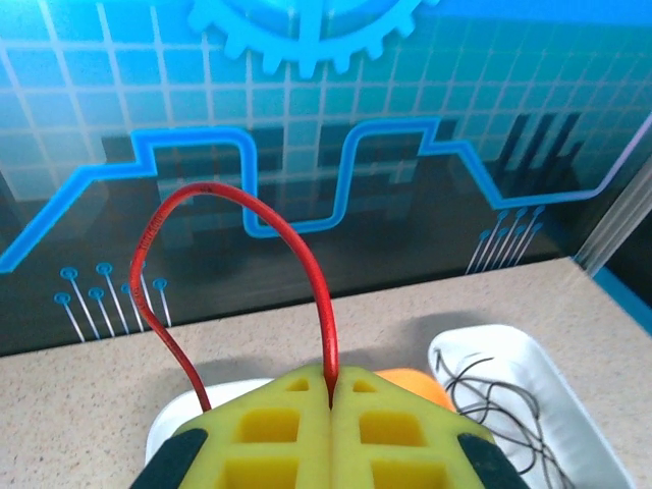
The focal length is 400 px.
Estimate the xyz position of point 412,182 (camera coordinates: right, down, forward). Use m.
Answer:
(0.114, -0.081, 0.524)

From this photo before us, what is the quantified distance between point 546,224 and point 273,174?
1.651 ft

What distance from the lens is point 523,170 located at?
0.573 m

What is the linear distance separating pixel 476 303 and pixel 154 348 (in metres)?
0.496

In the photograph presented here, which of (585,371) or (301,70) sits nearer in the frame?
(301,70)

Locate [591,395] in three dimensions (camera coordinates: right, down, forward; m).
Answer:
(0.372, 0.213, 0.550)

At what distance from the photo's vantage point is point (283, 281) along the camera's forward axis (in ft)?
1.891

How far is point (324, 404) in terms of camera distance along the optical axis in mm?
71

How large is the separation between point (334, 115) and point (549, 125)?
0.309 m

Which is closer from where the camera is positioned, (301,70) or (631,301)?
(301,70)

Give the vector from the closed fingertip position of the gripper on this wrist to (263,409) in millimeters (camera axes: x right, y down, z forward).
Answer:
(-12, -5, -22)

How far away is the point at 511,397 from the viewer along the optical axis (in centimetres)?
52.9

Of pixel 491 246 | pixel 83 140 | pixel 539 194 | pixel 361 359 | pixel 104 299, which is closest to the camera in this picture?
pixel 83 140

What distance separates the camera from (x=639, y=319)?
691mm

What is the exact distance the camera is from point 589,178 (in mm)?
633

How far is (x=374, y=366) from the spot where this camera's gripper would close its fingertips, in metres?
0.479

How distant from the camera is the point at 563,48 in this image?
1.477 feet

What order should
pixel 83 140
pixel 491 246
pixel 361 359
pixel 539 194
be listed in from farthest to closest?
pixel 491 246, pixel 539 194, pixel 361 359, pixel 83 140

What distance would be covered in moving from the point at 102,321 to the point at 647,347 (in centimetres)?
81.3

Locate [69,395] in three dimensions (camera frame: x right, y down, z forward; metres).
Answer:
(-0.308, 0.183, 0.472)

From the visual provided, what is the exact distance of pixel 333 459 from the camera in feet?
0.188

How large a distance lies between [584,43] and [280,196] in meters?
0.394

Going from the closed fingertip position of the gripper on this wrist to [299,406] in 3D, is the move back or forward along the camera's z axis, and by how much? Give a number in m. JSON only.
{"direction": "back", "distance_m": 0.022}

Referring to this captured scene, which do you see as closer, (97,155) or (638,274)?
(97,155)

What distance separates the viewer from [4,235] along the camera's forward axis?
1.307 ft

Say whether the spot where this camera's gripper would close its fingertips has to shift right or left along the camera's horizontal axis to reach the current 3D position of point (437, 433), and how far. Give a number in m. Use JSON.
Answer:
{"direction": "right", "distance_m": 0.016}

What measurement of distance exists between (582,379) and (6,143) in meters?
0.744
